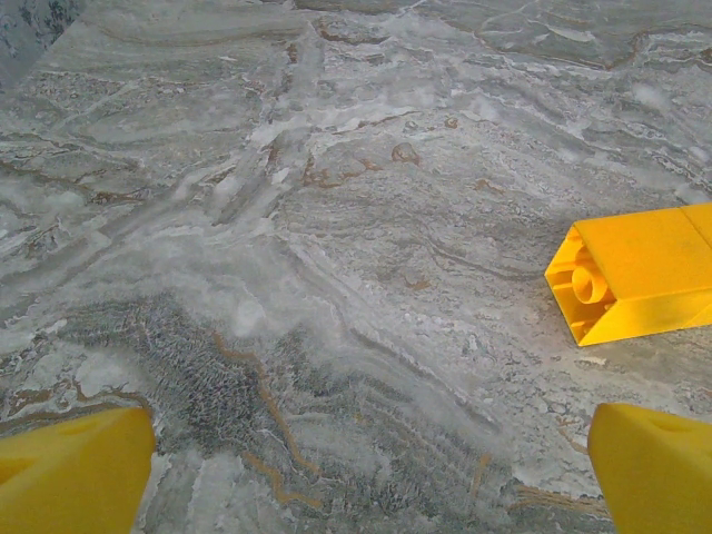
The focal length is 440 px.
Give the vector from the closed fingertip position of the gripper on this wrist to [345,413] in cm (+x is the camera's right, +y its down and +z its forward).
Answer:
(-0.7, 1.3, 5.1)

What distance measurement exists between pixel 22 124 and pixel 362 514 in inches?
10.47

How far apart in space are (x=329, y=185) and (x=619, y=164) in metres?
0.137

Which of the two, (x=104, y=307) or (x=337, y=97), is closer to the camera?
(x=104, y=307)

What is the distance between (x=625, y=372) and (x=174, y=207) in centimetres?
19.4

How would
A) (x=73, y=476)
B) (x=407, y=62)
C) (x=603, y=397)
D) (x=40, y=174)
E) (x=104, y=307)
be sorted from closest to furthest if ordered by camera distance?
1. (x=73, y=476)
2. (x=603, y=397)
3. (x=104, y=307)
4. (x=40, y=174)
5. (x=407, y=62)

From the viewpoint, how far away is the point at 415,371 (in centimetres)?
15.1

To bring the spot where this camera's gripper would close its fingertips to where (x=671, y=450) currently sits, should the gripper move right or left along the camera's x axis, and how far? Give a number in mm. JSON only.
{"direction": "right", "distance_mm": 48}

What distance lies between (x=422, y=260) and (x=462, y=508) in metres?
0.089

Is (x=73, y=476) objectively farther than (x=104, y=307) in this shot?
No

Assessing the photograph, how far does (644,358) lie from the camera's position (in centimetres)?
15.0

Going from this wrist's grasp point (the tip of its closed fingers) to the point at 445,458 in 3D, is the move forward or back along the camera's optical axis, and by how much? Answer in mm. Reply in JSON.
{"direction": "forward", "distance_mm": 41}

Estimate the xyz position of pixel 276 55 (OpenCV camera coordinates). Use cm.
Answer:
(-5.3, -13.1, 26.8)

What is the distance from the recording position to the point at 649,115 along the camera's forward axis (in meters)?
0.224

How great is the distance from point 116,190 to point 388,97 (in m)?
0.148

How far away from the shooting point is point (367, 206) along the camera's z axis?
7.64 inches

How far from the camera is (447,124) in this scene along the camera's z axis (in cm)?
22.5

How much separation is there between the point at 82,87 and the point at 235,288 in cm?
18.4

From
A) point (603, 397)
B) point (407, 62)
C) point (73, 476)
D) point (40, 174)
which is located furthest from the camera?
point (407, 62)

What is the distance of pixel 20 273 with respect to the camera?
181mm

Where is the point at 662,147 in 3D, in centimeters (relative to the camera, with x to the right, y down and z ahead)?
(14.7, -5.9, 21.0)

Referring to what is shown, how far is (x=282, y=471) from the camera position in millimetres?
134

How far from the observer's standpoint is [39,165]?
219mm

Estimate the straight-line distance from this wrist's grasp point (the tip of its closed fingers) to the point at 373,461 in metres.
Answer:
0.049

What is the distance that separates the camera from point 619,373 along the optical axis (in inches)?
5.82

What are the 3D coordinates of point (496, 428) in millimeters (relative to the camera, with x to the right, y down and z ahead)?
(43, 52, 139)

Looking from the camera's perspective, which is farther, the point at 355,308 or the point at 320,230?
the point at 320,230
